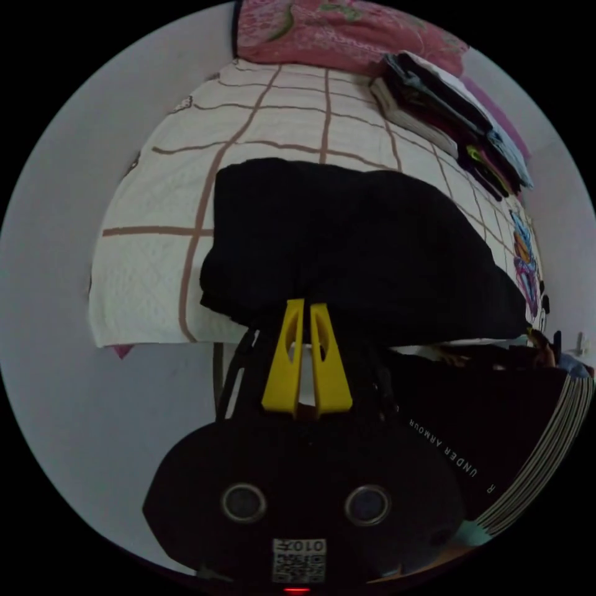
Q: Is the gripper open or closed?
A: Nearly closed, with a small gap
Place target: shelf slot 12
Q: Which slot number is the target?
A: Slot 12
Q: how far away is pixel (153, 244) from the camera in this shot
A: That's 26.9cm.
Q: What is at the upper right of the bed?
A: It is a stack of folded clothes.
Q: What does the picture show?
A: A fisheye view of a gripper with yellow fingers in front of a bed, with a black cloth item lying on it and a stack of folded clothes farther back.
